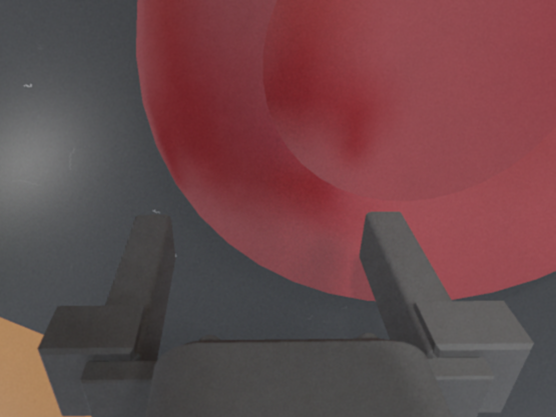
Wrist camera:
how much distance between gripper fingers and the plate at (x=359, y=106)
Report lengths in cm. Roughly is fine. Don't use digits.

Seven centimetres

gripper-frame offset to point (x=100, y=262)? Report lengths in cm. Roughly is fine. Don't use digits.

Left nine centimetres; down six centimetres; forward six centimetres

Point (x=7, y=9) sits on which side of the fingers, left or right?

Left

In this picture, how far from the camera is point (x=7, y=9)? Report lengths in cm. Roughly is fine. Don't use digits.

Eighteen centimetres

